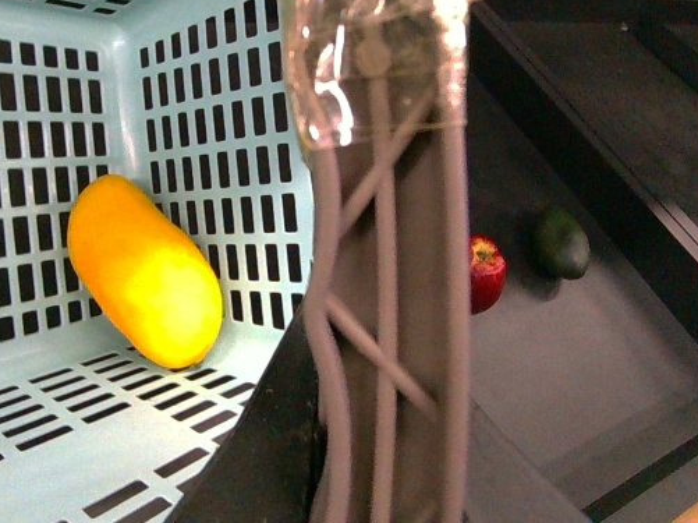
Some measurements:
The yellow mango is placed, relative to the dark green fruit at (x=560, y=246), to the left in this shot.
the depth move for the yellow mango to reach the dark green fruit at (x=560, y=246), relative to the camera, is farther
